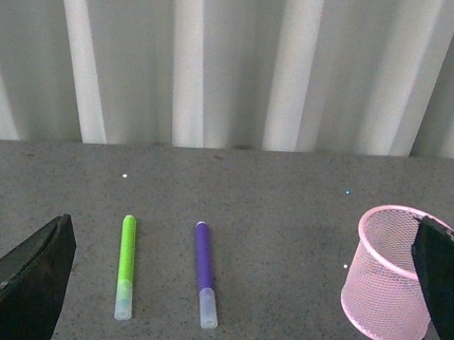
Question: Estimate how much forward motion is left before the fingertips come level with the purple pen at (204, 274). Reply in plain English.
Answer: For the fingertips to be even with the purple pen at (204, 274), the arm must advance 9.2 inches.

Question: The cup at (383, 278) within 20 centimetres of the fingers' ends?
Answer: no

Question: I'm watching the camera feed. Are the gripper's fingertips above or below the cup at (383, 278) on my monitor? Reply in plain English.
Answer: In the image, the gripper's fingertips are above the cup at (383, 278).

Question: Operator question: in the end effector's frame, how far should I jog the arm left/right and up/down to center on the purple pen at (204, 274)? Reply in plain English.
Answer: Aligning the claw with the purple pen at (204, 274) in the end effector's frame takes 0.2 inches to the left and 10.4 inches down.

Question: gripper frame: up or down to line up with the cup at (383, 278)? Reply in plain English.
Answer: For pointing at the cup at (383, 278), the required vertical shift in the gripper frame is down.

